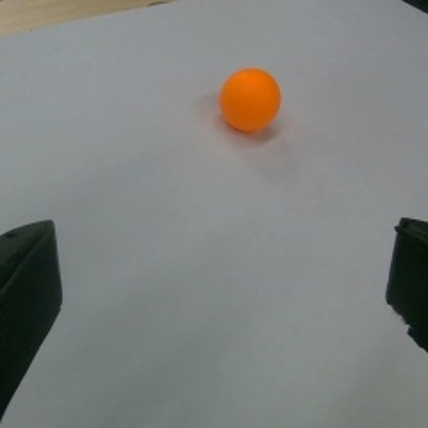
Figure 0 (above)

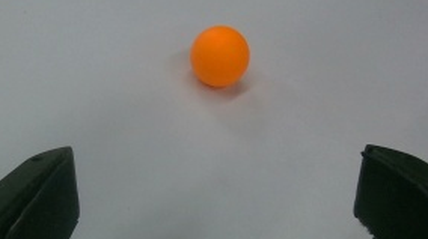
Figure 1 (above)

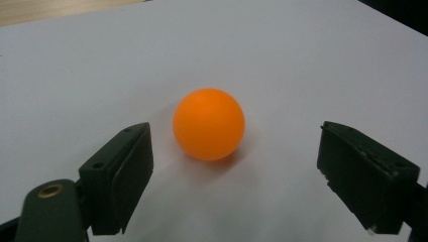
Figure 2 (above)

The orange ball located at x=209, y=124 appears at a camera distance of 106 mm.
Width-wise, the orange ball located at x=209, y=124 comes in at 37 mm.
